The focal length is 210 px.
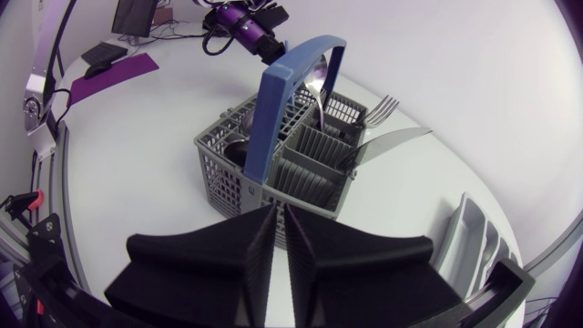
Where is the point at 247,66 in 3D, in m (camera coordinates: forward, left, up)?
(0.630, 0.117, 0.283)

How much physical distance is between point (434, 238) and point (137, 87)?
2.589 feet

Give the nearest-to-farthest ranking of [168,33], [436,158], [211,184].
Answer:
[211,184], [436,158], [168,33]

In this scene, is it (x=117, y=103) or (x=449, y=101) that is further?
(x=449, y=101)

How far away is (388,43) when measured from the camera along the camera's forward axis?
0.564 metres

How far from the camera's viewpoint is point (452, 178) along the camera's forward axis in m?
0.421

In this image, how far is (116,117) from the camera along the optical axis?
13.96 inches

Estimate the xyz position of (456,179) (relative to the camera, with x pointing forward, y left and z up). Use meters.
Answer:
(0.424, -0.483, -0.071)

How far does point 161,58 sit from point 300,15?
23.19 inches

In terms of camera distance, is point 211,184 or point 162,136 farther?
point 162,136

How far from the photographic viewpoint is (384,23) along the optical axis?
1.758 feet

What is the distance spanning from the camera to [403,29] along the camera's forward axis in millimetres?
504

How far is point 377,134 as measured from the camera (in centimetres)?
48.2

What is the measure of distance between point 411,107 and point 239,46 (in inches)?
28.20

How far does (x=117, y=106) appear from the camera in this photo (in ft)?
1.266

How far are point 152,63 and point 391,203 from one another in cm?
81.2

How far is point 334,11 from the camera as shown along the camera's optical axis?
63.6 centimetres

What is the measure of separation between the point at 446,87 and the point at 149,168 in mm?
801

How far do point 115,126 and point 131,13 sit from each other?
851 mm

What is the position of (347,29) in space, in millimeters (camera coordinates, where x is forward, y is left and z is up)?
(642, -238, 459)

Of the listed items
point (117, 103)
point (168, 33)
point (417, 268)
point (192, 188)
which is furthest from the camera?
point (168, 33)

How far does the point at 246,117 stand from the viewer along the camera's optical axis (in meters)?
0.237

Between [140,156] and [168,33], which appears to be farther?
[168,33]
